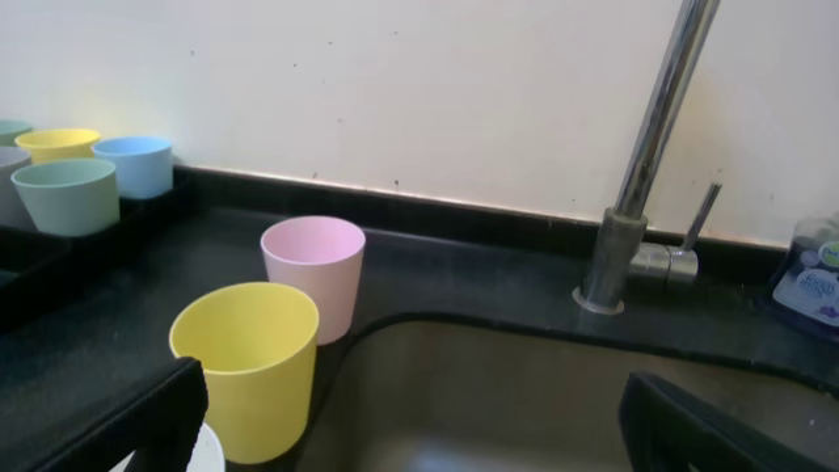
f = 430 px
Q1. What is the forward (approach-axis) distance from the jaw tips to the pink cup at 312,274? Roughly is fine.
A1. 0.17 meters

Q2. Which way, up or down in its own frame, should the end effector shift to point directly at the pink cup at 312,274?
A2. Down

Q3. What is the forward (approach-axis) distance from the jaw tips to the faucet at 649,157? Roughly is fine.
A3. 0.27 meters

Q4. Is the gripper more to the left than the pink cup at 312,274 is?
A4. Nope

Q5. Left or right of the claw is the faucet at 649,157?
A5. Right

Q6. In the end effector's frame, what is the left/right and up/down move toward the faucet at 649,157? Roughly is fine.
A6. Right by 0.18 meters and down by 0.03 meters

